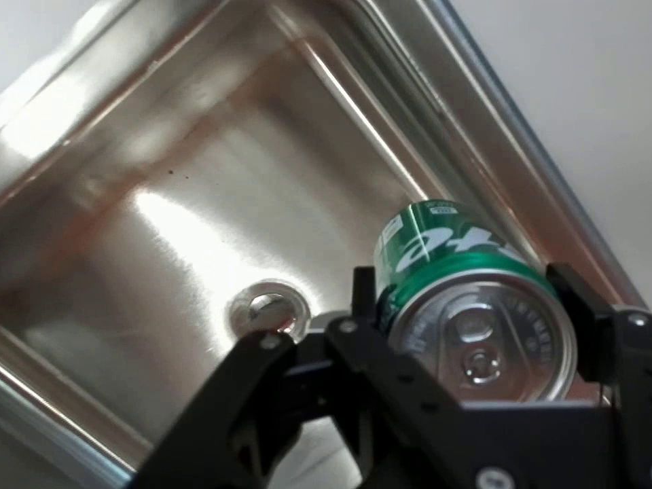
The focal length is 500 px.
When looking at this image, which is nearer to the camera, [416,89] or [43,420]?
[416,89]

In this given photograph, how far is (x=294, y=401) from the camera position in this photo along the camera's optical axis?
118mm

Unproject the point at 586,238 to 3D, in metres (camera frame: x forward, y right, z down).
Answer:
(0.281, 0.153, -0.003)

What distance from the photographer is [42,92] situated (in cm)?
25.4

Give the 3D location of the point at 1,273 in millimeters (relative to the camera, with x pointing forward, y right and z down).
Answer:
(391, -238, 21)

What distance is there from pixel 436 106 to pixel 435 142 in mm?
78

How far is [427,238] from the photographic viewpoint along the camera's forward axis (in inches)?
6.49

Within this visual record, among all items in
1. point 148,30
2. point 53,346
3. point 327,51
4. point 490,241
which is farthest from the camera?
point 53,346

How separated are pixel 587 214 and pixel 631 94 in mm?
69

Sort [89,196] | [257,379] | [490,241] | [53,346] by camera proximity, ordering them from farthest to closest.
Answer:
[53,346] > [89,196] > [490,241] > [257,379]

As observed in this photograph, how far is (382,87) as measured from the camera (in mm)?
330

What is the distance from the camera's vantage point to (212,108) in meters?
0.35

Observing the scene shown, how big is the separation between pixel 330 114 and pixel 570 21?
0.16 m

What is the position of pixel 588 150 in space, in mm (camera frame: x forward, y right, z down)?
(265, 145, -52)

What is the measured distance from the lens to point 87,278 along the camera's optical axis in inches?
15.88

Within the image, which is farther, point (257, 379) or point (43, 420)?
point (43, 420)

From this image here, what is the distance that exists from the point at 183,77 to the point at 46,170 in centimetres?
9.8

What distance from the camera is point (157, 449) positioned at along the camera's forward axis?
3.50 inches

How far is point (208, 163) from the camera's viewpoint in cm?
36.7

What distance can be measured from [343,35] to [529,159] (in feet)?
0.46

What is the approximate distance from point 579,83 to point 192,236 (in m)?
0.28

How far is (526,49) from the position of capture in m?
0.25

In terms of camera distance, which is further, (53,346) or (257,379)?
(53,346)
